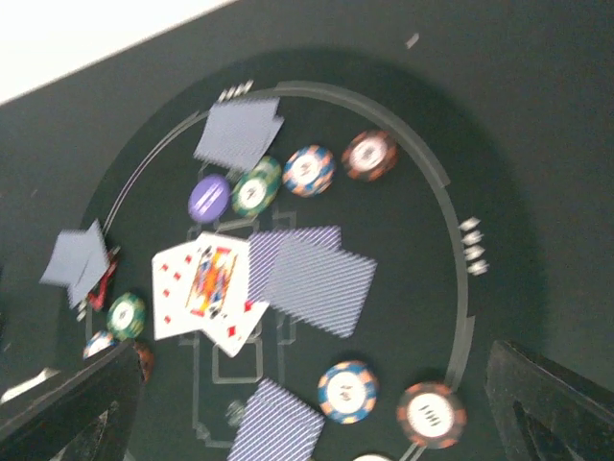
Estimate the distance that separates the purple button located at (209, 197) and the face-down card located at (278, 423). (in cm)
22 centimeters.
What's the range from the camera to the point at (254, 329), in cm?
32 centimeters.
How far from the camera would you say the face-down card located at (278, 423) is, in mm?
293 millimeters.
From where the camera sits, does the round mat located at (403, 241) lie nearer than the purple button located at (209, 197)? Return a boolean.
True
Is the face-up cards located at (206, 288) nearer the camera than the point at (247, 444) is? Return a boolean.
False
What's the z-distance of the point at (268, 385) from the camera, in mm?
306 millimeters.
